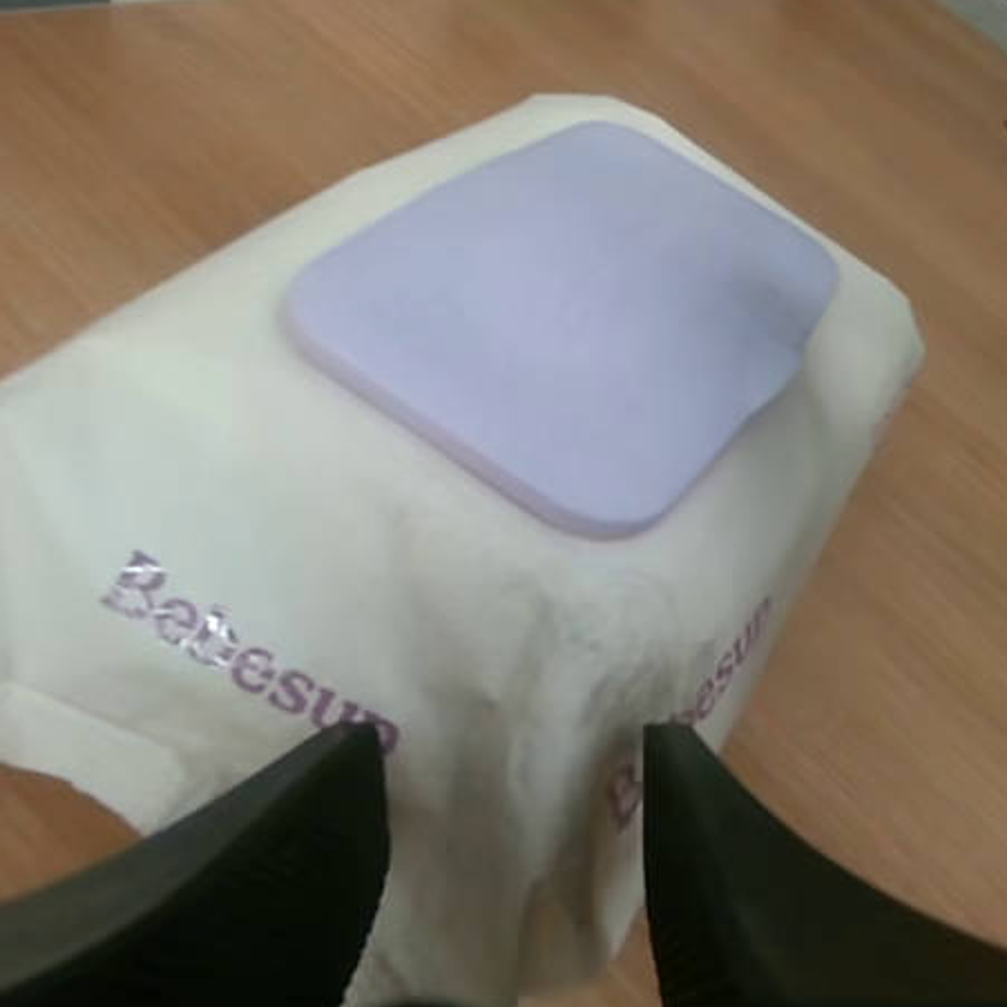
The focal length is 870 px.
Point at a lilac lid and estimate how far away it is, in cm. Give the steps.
Pixel: (566, 320)
Edges: (414, 199), (742, 424)
Apparent size = √((742 − 414)² + (424 − 199)²) = 398 px
Actual size ≈ 6.9 cm
Depth = focal length × actual size / apparent size = 870 × 6.9 / 398 = 15.1 cm
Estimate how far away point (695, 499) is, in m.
0.136
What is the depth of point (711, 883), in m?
0.072
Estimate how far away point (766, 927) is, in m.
0.062
